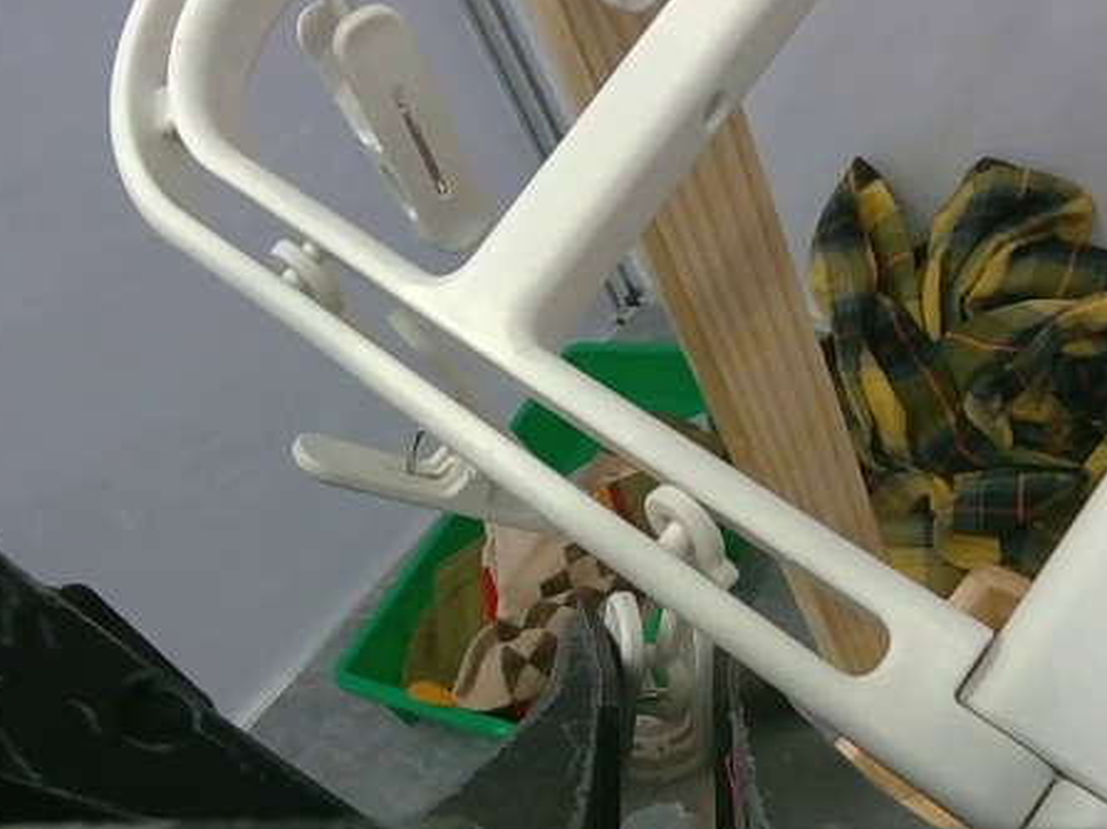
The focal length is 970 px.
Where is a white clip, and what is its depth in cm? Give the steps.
Position in the image: (362, 50)
Edge pixels: (357, 132), (435, 85)
Apparent size = sqrt((435 - 357)**2 + (132 - 85)**2) = 91 px
Physical size ~ 1.7 cm
Distance = focal length * physical size / apparent size = 970 * 1.7 / 91 = 18.1 cm
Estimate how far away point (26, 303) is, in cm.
66.8
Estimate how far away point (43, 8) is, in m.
0.631
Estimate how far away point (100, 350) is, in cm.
71.1
